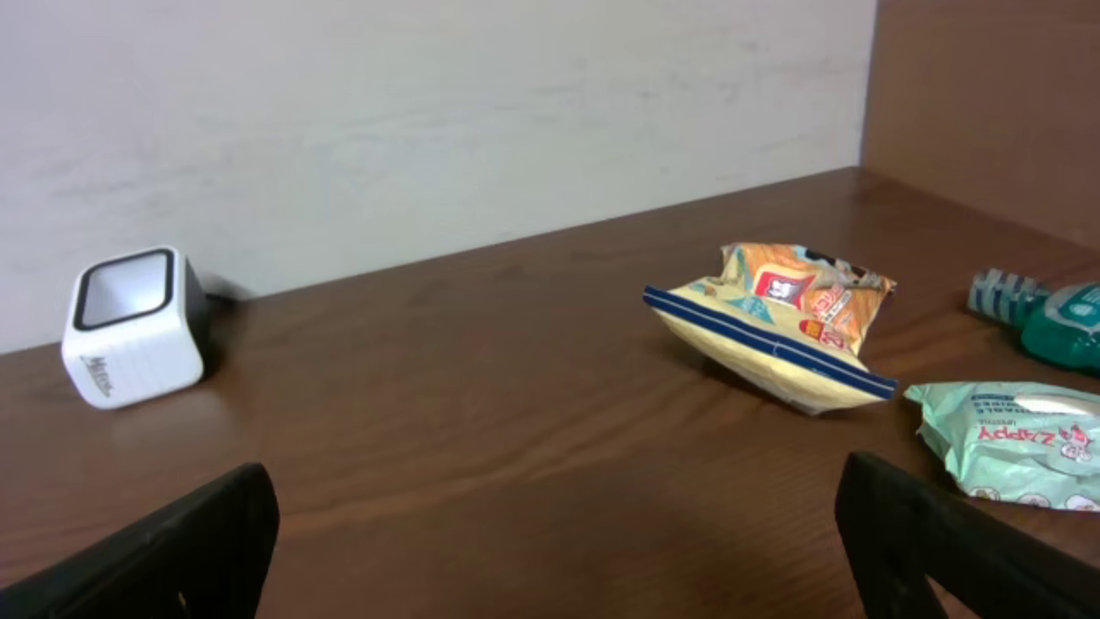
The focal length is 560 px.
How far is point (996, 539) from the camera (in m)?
0.064
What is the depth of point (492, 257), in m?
0.605
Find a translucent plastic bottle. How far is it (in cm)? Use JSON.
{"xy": [1052, 317], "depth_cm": 34.1}
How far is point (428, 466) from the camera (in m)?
0.346
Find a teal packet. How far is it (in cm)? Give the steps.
Position in the image: (1009, 432)
Endpoints: (1002, 382), (1002, 501)
Span in pixels = 501 − 382 = 119 px
True span ≈ 6.2 cm
Depth = focal length × true span / span in pixels = 560 × 6.2 / 119 = 29.2 cm
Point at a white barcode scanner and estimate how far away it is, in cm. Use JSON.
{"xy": [134, 344], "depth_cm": 43.0}
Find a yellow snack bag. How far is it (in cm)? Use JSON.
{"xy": [777, 317], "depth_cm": 33.7}
